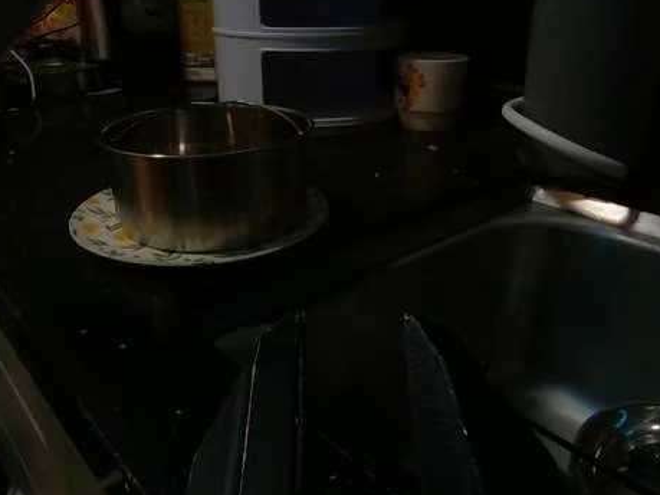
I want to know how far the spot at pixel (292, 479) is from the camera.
I'd estimate 69 millimeters.
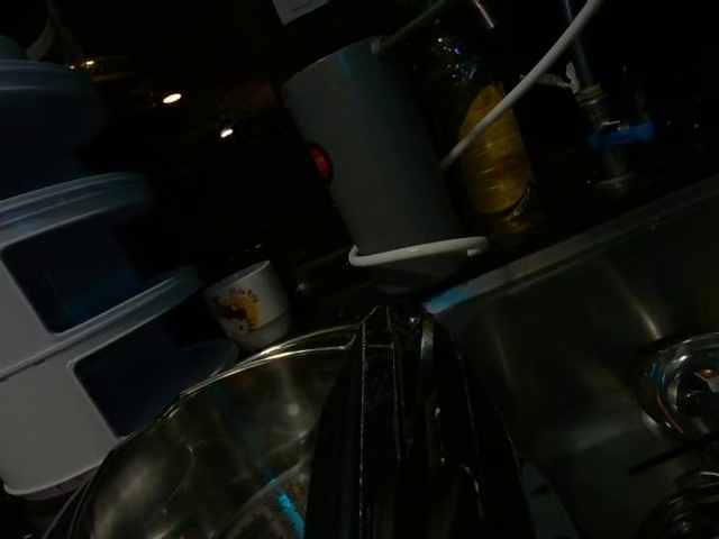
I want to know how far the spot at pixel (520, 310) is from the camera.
I'd estimate 462 millimeters.
